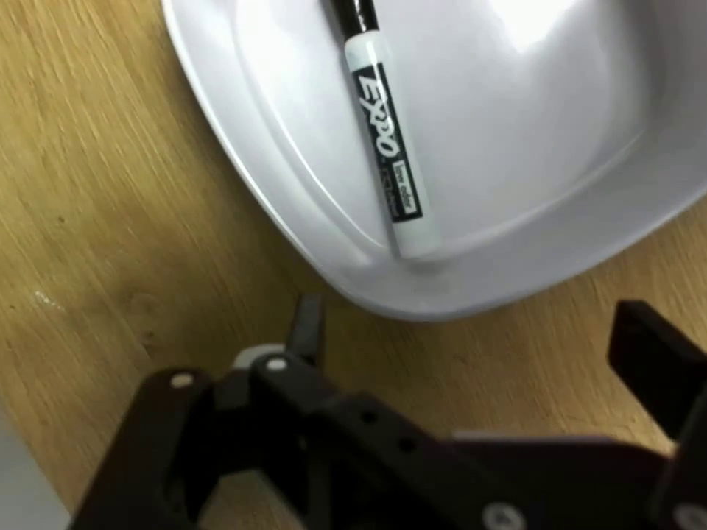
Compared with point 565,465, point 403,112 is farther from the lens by 14 cm.
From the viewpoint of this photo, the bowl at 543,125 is 23 cm away.
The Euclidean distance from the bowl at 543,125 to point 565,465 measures 17 cm.
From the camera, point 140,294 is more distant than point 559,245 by 6 cm.
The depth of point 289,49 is 23 cm.
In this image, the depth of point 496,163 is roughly 24 cm.
